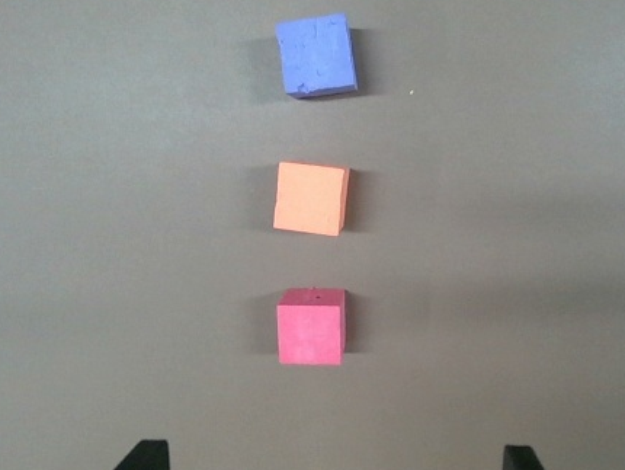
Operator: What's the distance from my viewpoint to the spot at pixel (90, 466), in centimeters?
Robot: 65 centimeters
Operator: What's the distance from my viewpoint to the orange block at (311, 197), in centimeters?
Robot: 51 centimeters
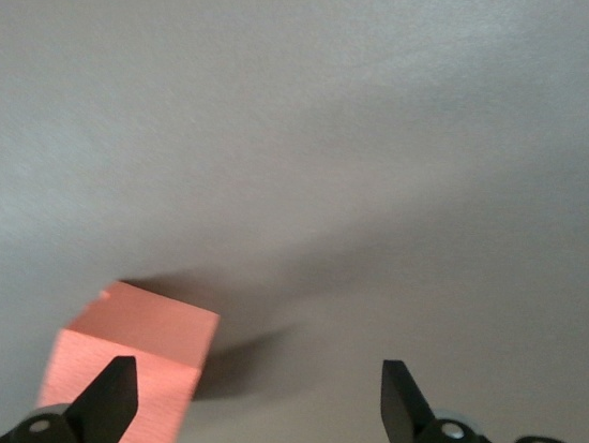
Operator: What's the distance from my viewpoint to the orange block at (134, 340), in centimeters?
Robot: 17 centimeters
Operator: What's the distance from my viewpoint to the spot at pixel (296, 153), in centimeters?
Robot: 21 centimeters
